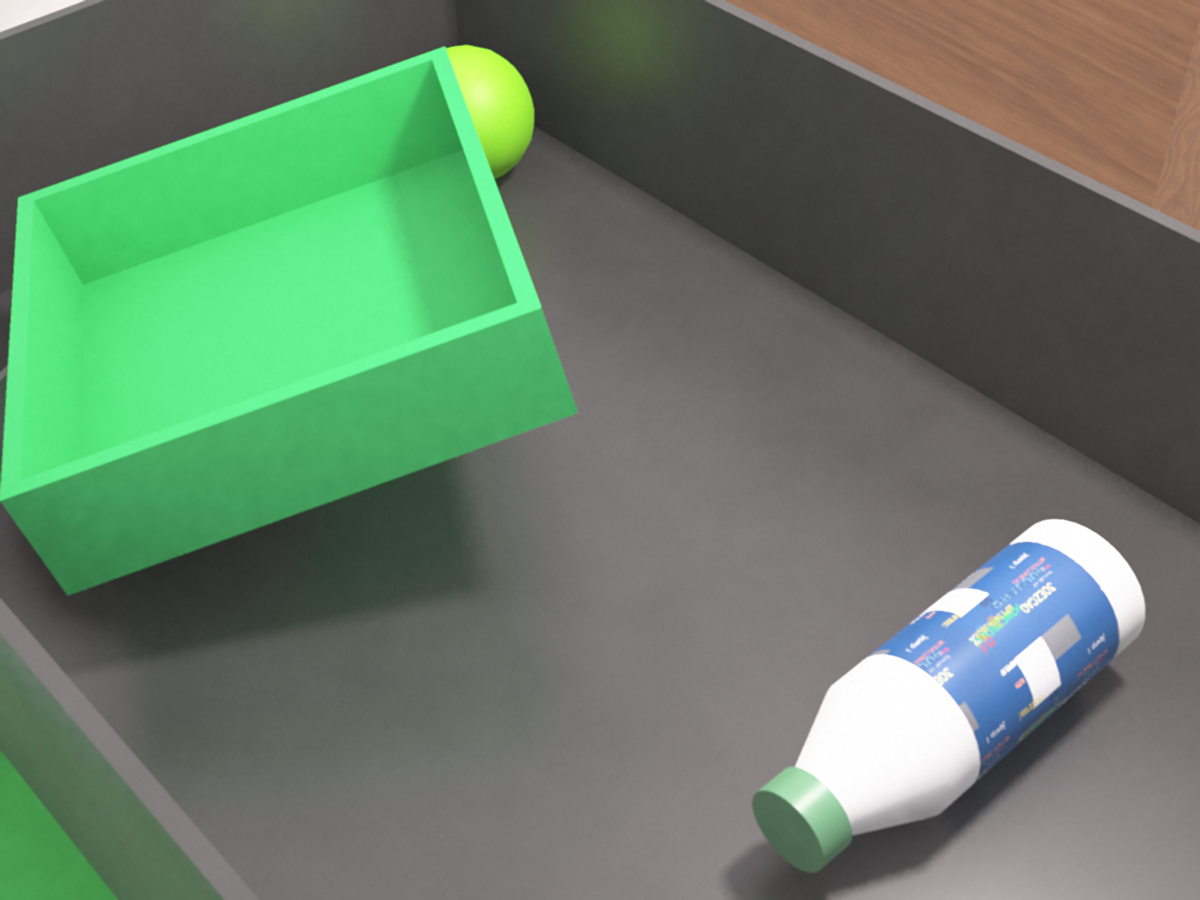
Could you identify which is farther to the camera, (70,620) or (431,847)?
(70,620)

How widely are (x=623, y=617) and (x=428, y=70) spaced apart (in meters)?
0.242

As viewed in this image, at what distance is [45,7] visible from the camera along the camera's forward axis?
2.839 m

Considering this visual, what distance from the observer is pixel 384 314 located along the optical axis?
629 mm

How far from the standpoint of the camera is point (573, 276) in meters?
0.758

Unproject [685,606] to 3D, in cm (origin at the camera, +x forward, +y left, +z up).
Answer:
(60.8, -3.2, -5.8)

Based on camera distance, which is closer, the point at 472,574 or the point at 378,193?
the point at 472,574

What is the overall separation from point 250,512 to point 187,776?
0.302 feet

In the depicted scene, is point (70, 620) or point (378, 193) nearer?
point (70, 620)

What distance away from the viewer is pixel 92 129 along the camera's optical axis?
74.6cm

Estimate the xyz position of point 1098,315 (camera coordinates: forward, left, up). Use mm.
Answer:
(624, -190, 51)

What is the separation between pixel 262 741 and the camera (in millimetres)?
566

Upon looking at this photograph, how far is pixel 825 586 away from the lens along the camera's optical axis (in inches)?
24.20

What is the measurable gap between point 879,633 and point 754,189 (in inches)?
9.35

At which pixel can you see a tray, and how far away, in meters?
(259, 309), 0.652 meters

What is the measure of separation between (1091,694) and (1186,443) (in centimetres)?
11.1

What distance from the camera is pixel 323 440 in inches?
21.49

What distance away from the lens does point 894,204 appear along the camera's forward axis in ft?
2.227
